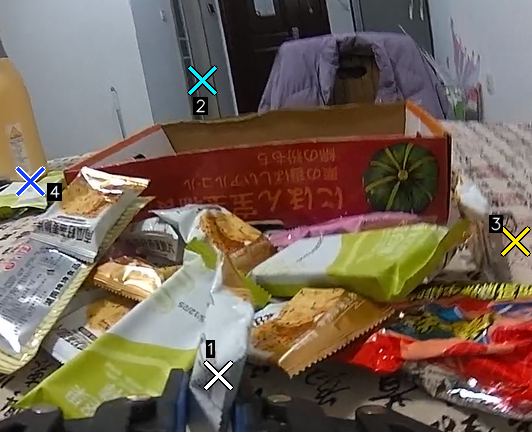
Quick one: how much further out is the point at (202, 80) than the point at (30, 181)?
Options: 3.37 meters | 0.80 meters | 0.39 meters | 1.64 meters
3.37 meters
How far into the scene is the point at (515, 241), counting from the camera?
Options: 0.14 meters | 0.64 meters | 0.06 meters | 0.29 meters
0.29 meters
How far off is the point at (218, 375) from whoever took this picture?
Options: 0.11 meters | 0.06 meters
0.11 meters
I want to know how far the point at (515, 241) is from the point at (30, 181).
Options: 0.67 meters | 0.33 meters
0.67 meters
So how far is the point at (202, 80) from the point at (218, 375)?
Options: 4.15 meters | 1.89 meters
4.15 meters
